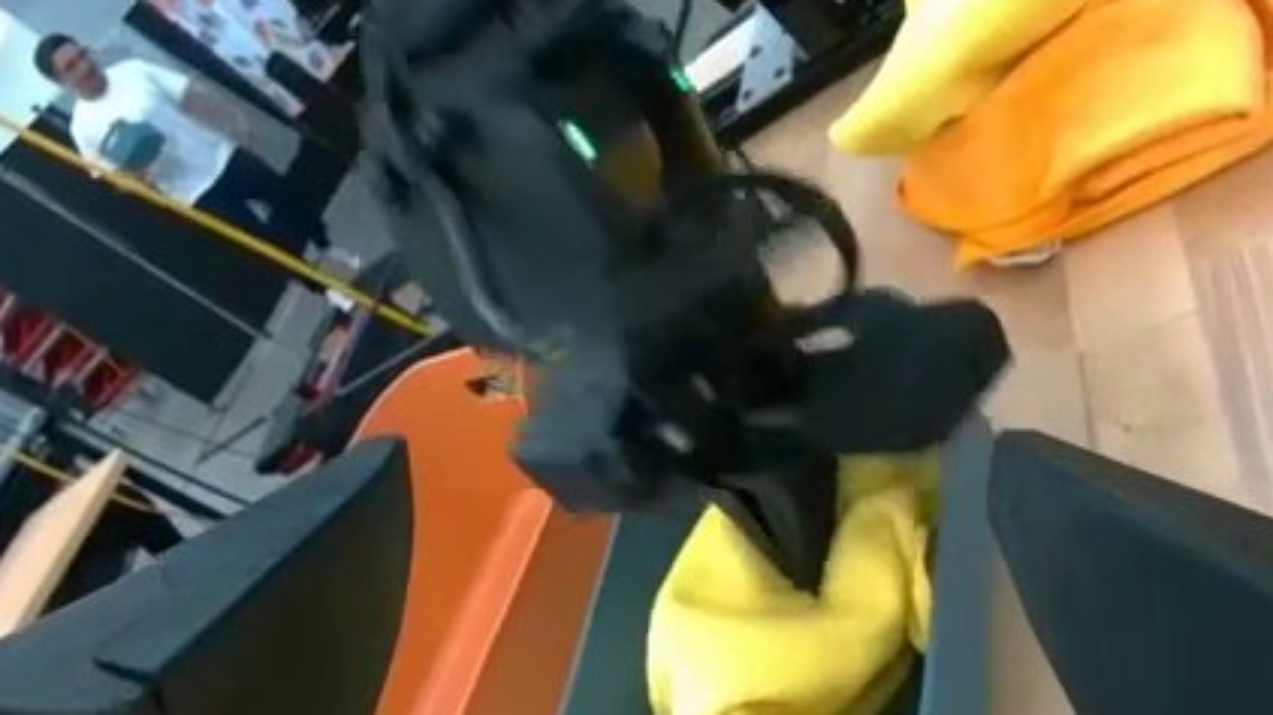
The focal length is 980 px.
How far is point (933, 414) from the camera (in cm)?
28.0
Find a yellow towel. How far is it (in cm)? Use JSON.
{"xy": [776, 665], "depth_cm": 33.3}
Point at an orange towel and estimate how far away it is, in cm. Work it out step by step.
Pixel: (1220, 37)
Edges: (1083, 6), (1227, 166)
Size in pixels = √((1227 - 1083)² + (166 - 6)²) = 215 px
Real size ≈ 9.5 cm
Distance = focal length · real size / size in pixels = 980 · 9.5 / 215 = 43.3 cm
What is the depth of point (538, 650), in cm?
48.6
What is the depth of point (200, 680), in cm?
6.4
